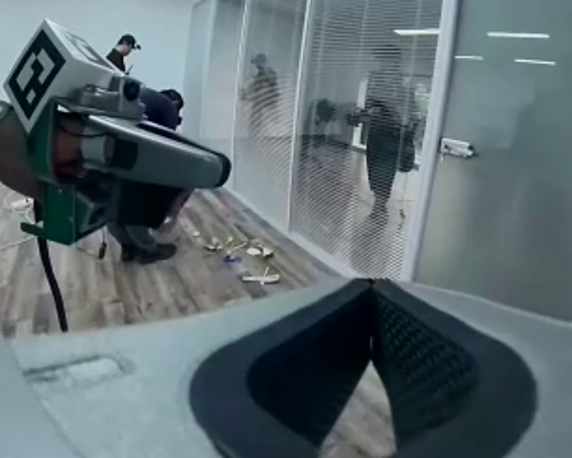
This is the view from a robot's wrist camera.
> Has pixel (490, 58) got more than 50 centimetres of space between it and the camera?
Yep
> farther from camera: the door at (539, 122) or pixel (380, 229)?
Pixel (380, 229)
> Tell which is farther away: pixel (124, 273) or pixel (520, 178).
Pixel (124, 273)
